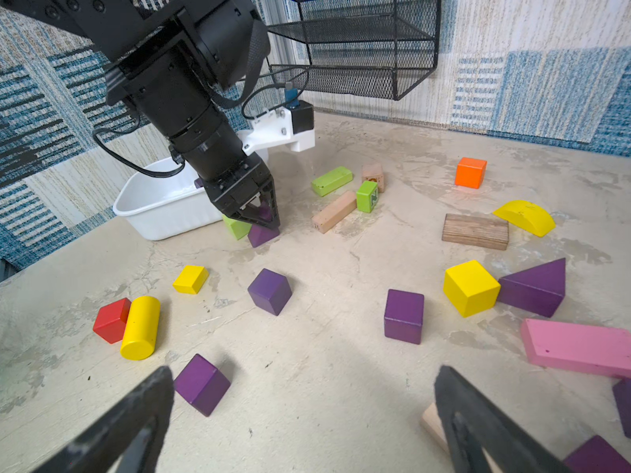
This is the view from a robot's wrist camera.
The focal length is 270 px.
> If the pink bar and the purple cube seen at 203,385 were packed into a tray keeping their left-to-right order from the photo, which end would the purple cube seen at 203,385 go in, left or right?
left
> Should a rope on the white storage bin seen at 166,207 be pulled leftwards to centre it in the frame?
no
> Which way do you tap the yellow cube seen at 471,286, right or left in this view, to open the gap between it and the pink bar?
left
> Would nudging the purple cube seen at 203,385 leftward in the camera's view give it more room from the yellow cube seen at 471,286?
yes
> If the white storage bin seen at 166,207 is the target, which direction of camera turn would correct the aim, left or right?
left
